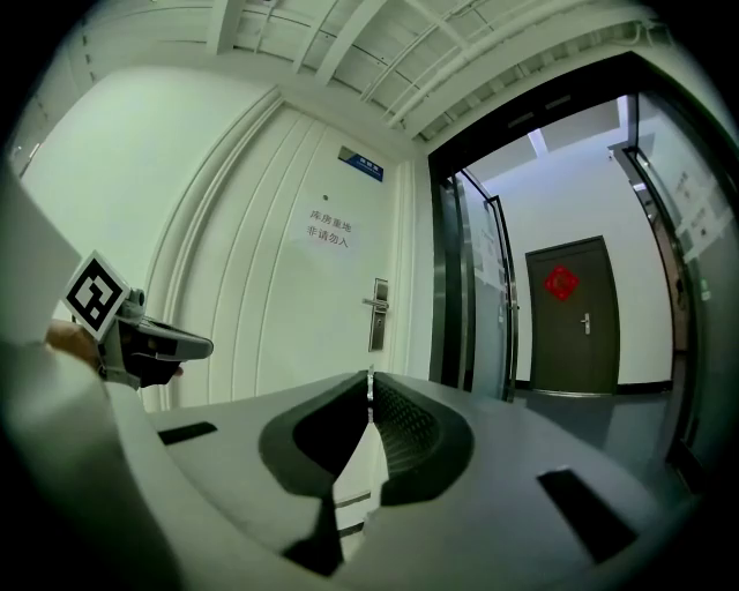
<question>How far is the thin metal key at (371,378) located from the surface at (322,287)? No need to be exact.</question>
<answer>It's about 61 cm.</answer>
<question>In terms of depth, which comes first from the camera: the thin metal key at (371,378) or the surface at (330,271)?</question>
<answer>The thin metal key at (371,378) is nearer the lens.</answer>
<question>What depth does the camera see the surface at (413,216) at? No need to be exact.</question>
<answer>Around 97 cm.</answer>
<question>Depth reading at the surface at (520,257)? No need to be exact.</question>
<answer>Approximately 263 cm.</answer>
